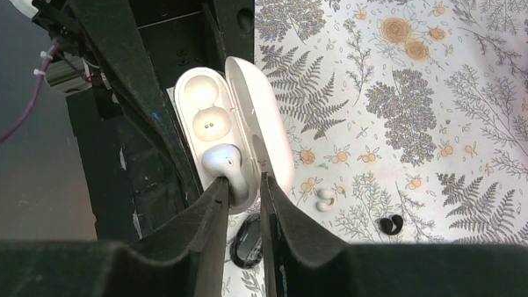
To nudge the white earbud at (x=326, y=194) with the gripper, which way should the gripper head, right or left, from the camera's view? right
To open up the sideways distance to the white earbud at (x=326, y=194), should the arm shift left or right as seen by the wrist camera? left
